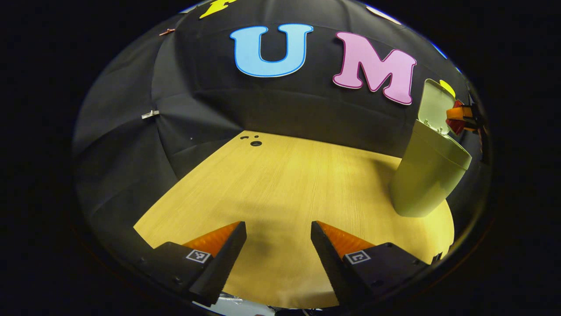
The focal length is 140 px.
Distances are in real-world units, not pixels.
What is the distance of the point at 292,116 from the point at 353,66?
374mm

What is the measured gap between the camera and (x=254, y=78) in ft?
1.60

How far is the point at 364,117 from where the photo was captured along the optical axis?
19.95 inches

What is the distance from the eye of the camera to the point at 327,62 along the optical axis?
0.38 meters

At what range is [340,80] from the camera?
0.42 metres

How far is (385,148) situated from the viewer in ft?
1.89

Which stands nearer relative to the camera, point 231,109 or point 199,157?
point 231,109

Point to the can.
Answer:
(456, 126)

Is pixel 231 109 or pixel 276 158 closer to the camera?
pixel 276 158

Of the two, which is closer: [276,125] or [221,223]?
[221,223]

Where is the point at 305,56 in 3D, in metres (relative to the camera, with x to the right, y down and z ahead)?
(0.081, -0.445, 0.384)

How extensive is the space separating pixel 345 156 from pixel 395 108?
350 millimetres

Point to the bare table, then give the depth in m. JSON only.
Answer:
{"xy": [285, 184], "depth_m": 0.438}

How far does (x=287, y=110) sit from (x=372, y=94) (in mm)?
378

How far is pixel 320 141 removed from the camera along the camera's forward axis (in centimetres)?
69.7

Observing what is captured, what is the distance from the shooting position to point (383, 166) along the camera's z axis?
547 millimetres

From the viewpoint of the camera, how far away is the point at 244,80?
0.50 metres

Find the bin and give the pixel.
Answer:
[427,175]

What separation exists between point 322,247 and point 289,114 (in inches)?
23.80

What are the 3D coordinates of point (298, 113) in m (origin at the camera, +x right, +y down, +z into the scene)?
(0.067, -0.238, 0.596)
